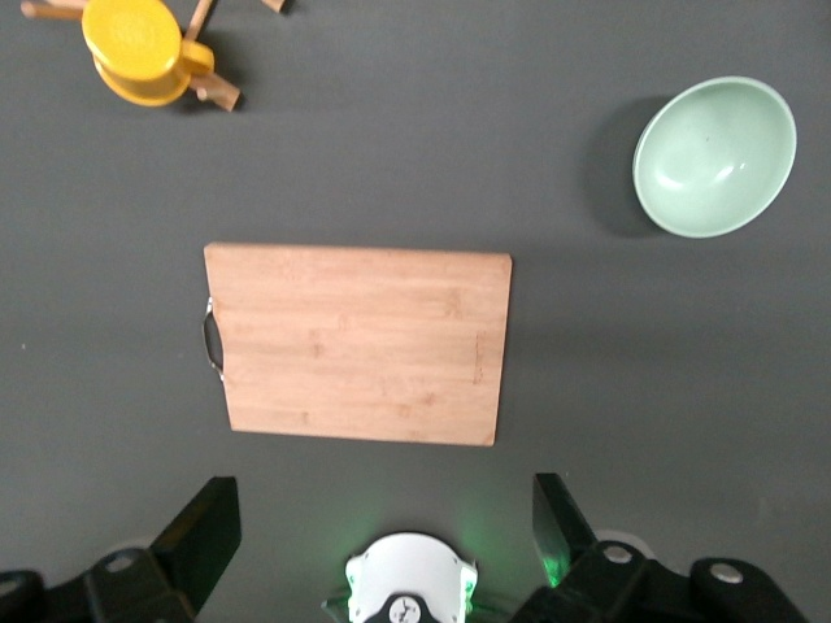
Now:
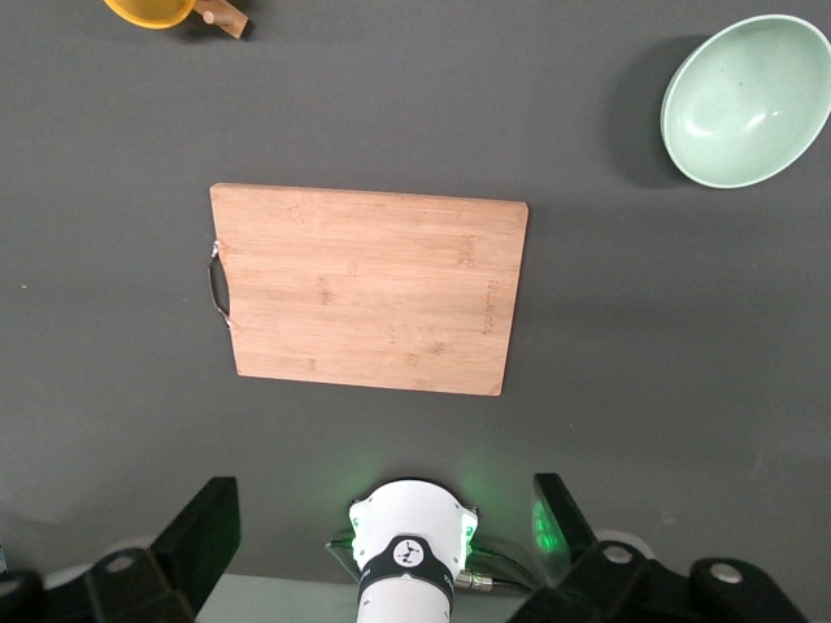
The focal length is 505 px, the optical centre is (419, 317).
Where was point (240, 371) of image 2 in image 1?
[234, 426]
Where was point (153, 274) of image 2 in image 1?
[149, 332]
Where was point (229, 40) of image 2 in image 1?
[222, 113]
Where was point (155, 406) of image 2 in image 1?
[149, 463]
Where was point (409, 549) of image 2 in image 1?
[405, 608]
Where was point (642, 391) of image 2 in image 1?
[636, 437]
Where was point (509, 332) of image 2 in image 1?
[499, 381]
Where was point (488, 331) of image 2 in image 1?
[479, 381]
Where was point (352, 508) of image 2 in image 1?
[348, 564]
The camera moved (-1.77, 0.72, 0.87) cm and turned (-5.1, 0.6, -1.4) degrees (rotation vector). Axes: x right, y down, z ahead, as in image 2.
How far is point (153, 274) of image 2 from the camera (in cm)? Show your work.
In image 1: (149, 332)
Lens distortion: small
Without the rotation = (149, 332) rotated by (5.1, -0.6, 1.4) degrees = (142, 280)
Shift in x = 142 − 153 = -11 px
Pixels from centre = 142 − 419 = -277 px
Depth = (focal length × move right − pixels from centre × move ahead) / shift = (505 × (-1.77) − (-277) × 0.87) / (-11) = (-893.85 − (-240.99)) / (-11) = -652.86 / (-11) = 59.4 cm
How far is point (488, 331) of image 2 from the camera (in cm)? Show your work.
In image 1: (479, 381)
Lens distortion: small
Without the rotation = (479, 381) rotated by (5.1, -0.6, 1.4) degrees = (472, 337)
Shift in x = 472 − 488 = -16 px
Pixels from centre = 472 − 419 = 53 px
Depth = (focal length × move right − pixels from centre × move ahead) / shift = (505 × (-1.77) − 53 × 0.87) / (-16) = (-893.85 − 46.11) / (-16) = -939.96 / (-16) = 58.7 cm
